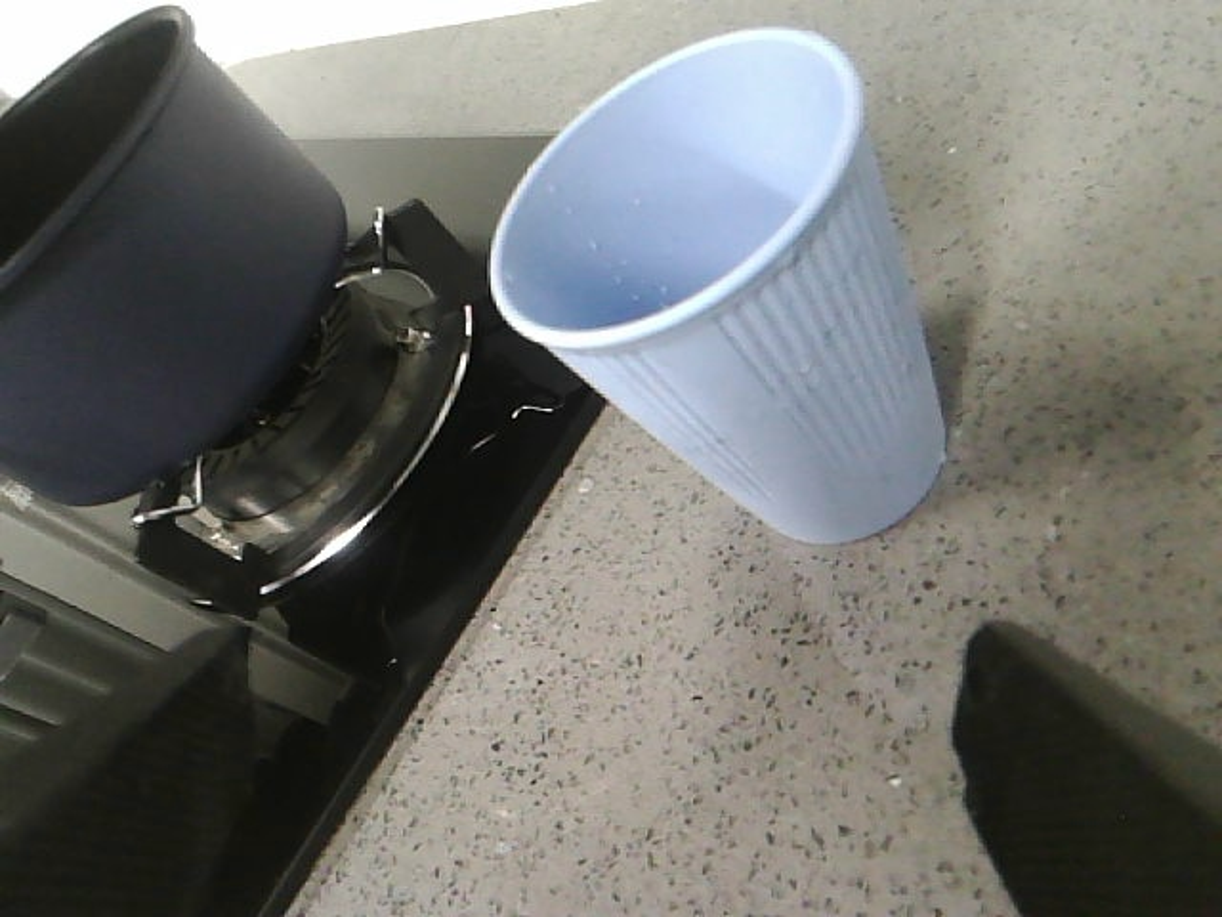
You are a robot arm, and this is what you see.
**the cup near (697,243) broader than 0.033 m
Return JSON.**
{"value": true}

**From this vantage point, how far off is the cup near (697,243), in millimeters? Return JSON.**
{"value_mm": 223}

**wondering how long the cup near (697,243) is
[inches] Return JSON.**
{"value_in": 4.3}

